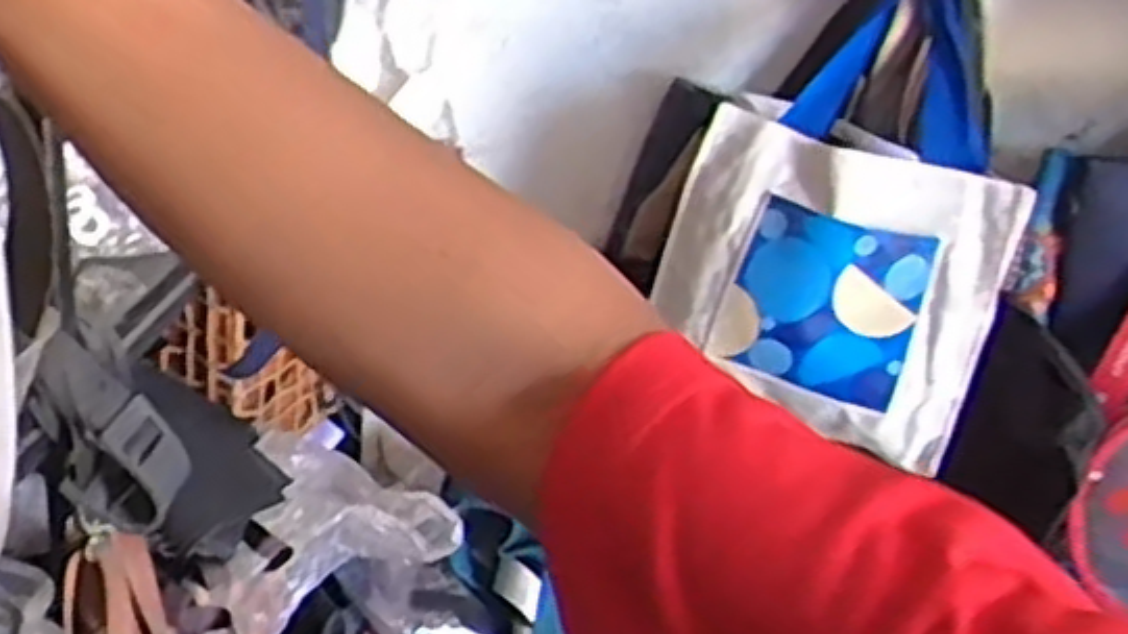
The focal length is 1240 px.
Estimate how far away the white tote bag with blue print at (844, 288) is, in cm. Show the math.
Edges: (671, 220), (989, 329)
Real span ≈ 28.5 cm
Span in pixels = √((989 - 671)² + (329 - 220)²) = 336 px
Depth = focal length × real span / span in pixels = 1240 × 28.5 / 336 = 105.2 cm
